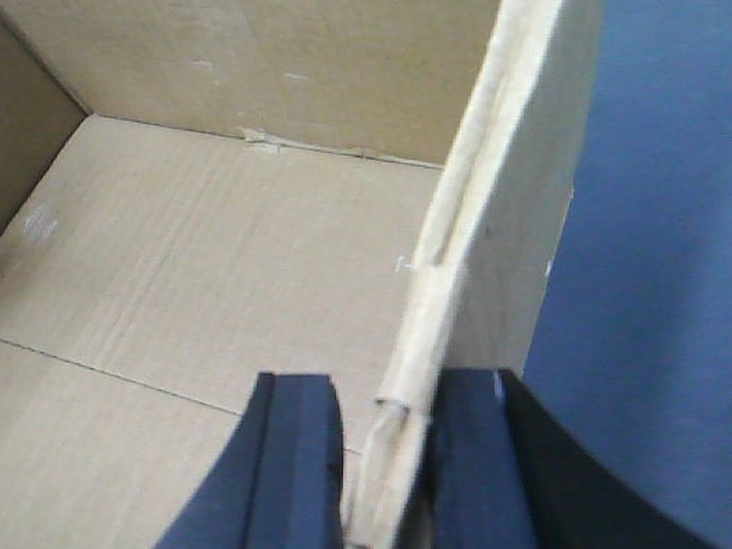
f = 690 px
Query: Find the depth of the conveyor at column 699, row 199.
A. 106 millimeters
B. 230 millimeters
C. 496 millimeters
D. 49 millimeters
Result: C.
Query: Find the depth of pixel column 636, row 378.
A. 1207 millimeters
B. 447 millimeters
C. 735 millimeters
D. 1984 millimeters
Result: B.
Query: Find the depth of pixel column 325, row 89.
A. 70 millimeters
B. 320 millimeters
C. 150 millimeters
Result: B.
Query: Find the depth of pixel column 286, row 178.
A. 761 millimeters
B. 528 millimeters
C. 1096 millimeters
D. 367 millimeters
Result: D.
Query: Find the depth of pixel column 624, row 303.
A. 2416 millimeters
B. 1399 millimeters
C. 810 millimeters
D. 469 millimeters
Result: D.
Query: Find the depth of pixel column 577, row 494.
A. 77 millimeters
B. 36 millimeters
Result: A.
